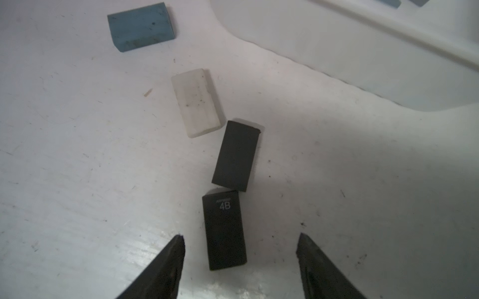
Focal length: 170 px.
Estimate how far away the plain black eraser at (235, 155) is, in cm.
12.5
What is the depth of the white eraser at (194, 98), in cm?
12.2
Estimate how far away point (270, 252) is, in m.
0.122
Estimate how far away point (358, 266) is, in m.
0.124
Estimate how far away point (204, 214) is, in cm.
11.3
